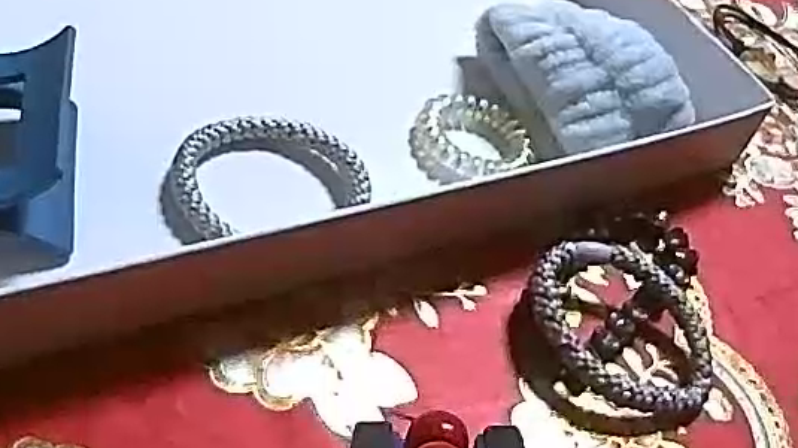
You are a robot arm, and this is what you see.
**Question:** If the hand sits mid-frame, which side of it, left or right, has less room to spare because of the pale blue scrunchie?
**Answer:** Right

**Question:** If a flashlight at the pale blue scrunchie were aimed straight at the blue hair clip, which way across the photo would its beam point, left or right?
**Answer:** Left

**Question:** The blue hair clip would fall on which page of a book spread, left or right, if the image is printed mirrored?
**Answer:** Right

